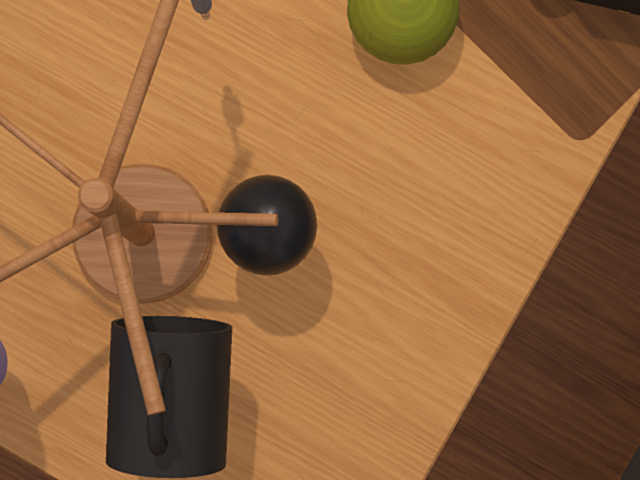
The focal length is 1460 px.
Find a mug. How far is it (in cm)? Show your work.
Position in the image: (184, 395)
Opposite edges: (108, 394), (228, 399)
Size in the image = √((228 − 108)² + (399 − 394)²) = 120 px
Actual size ≈ 7.5 cm
Depth = focal length × actual size / size in the image = 1460 × 7.5 / 120 = 91.2 cm
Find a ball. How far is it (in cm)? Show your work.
Position in the image: (269, 240)
Opposite edges: (267, 175), (267, 275)
Size in the image = 275 − 175 = 100 px
Actual size ≈ 6.5 cm
Depth = focal length × actual size / size in the image = 1460 × 6.5 / 100 = 94.9 cm
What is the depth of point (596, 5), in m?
1.068
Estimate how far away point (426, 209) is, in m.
1.057
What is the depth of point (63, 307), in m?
1.051
